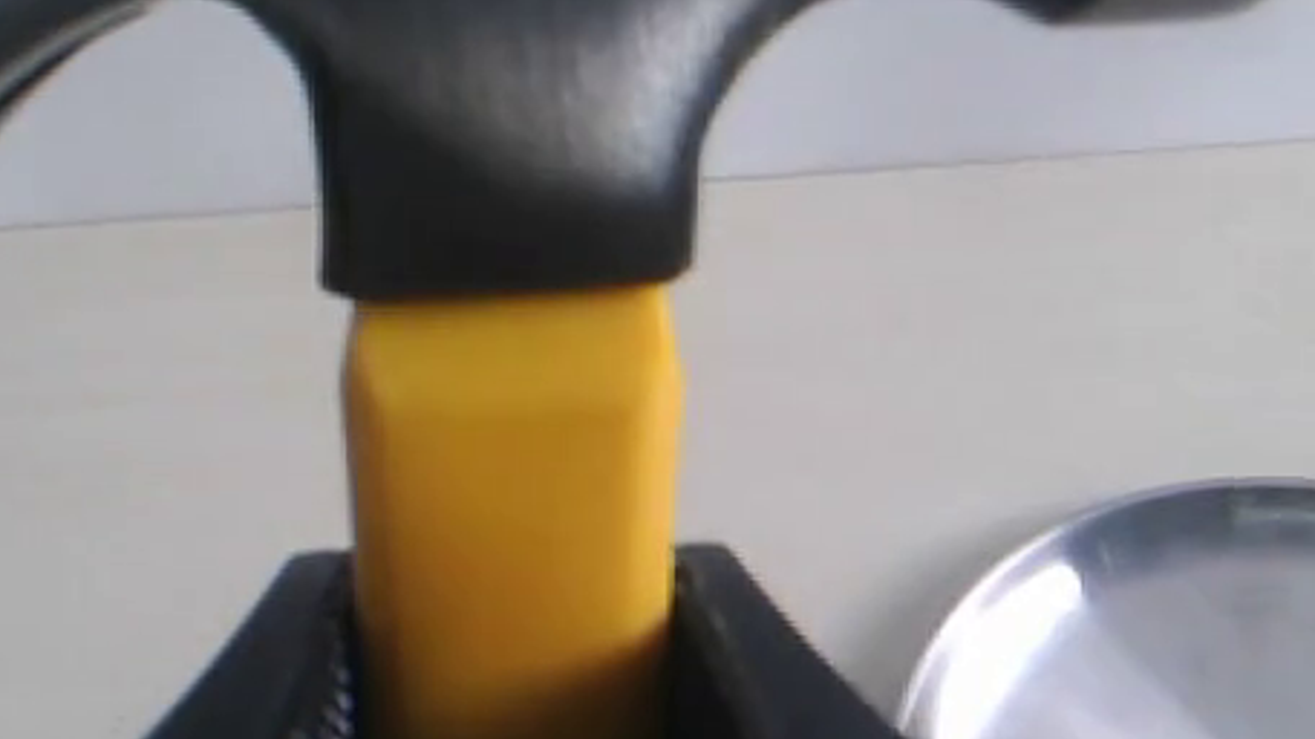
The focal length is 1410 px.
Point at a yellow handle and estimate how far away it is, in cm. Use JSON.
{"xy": [511, 422], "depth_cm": 9.1}
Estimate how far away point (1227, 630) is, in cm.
42.9
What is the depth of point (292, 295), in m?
0.577
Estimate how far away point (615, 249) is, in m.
0.089
